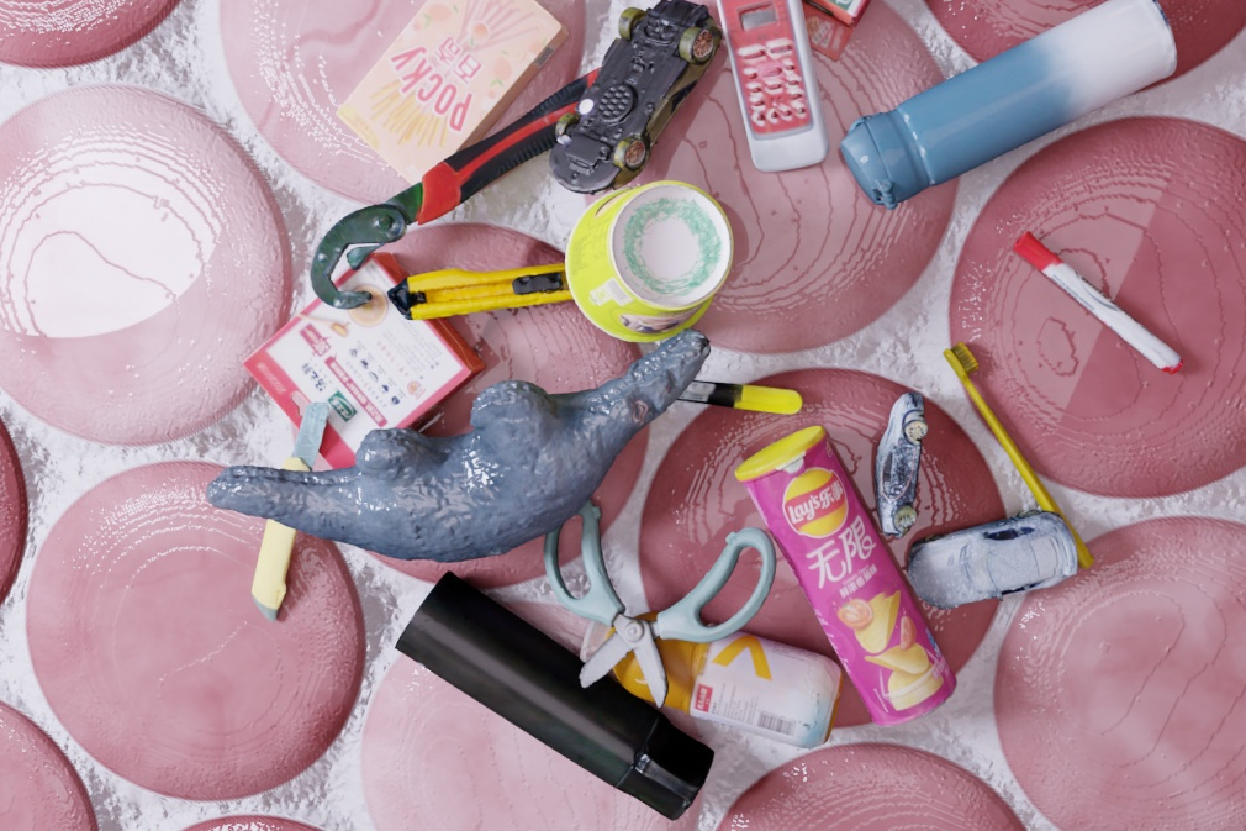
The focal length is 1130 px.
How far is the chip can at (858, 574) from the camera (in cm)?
81.1
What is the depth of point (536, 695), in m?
0.795
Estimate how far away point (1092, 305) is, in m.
0.792
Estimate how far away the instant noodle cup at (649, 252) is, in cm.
75.0
